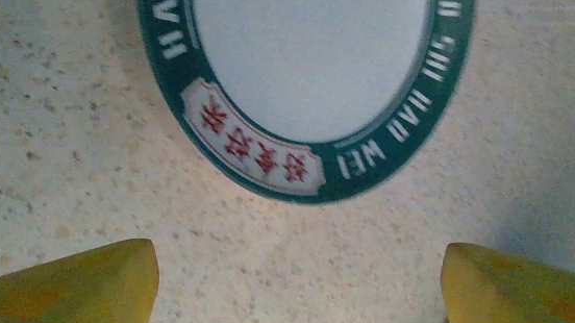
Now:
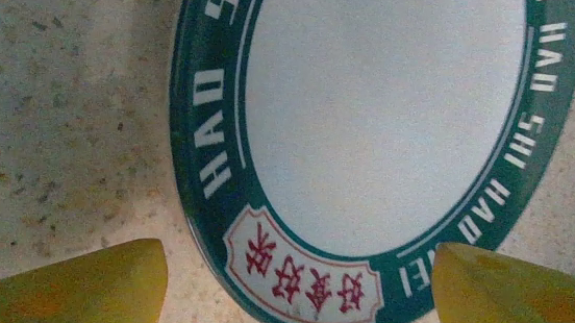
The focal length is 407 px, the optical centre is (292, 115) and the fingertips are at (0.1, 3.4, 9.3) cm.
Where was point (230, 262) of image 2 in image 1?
[188, 114]
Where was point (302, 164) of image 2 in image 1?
[244, 57]
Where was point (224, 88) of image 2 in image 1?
out of view
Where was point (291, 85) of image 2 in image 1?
out of view
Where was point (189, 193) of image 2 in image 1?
[151, 50]
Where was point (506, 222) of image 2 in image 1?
[429, 125]
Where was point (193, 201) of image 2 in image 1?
[155, 56]
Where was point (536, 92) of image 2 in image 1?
[444, 17]
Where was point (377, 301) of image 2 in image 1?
[319, 179]
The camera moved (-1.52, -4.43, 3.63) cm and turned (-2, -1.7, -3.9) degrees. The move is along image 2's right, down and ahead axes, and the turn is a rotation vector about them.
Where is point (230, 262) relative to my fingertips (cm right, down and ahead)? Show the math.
Match in image 1: (188, 114)
Lens distortion: small
With the camera's turn undone = (188, 114) rotated by (2, 1.7, 3.9) degrees = (201, 93)
Disparity in y = 93 − 262 = -169 px
Pixels from centre = 93 − 115 = -22 px
Depth = (focal length × move down − pixels from centre × move ahead) / disparity = (407 × (-4.43) − (-22) × 3.63) / (-169) = (-1803.01 − (-79.86)) / (-169) = -1723.15 / (-169) = 10.2 cm
Right of the camera = (x − centre x) × depth / focal length = (230 − 292) × 10.2 / 407 = -1.6 cm
Down from the camera = (y − centre y) × depth / focal length = (262 − 115) × 10.2 / 407 = 3.7 cm
Offset = (right, down, depth) − fingertips = (-1.6, 3.7, 10.2) − (0.1, 3.4, 9.3) = (-1.7, 0.3, 0.9) cm
Between the fingers? maybe
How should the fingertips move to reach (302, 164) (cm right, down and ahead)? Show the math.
Match in image 1: (244, 57)
Lens distortion: small
With the camera's turn undone = (244, 57) rotated by (2, 1.7, 3.9) degrees = (261, 40)
Disparity in y = 40 − 164 = -124 px
Pixels from centre = 40 − 115 = -75 px
Depth = (focal length × move down − pixels from centre × move ahead) / disparity = (407 × (-4.43) − (-75) × 3.63) / (-124) = (-1803.01 − (-272.25)) / (-124) = -1530.76 / (-124) = 12.3 cm
Right of the camera = (x − centre x) × depth / focal length = (302 − 292) × 12.3 / 407 = 0.3 cm
Down from the camera = (y − centre y) × depth / focal length = (164 − 115) × 12.3 / 407 = 1.5 cm
Offset = (right, down, depth) − fingertips = (0.3, 1.5, 12.3) − (0.1, 3.4, 9.3) = (0.2, -1.9, 3.0) cm
Between the fingers? no
